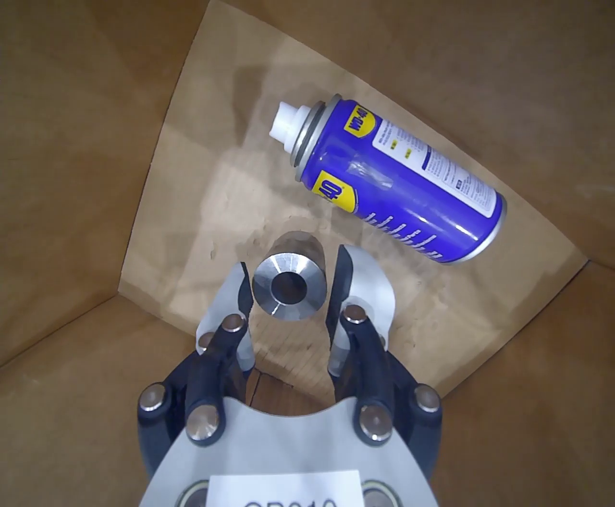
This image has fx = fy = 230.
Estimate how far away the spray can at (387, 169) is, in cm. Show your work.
Actual size ≈ 4.7 cm
Edges: (359, 217), (409, 133)
Size in the image = √((409 - 359)² + (217 - 133)²) = 98 px
Depth = focal length · actual size / size in the image = 230 · 4.7 / 98 = 11.0 cm
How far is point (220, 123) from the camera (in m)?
0.145
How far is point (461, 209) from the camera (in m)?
0.107
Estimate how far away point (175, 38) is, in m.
0.114
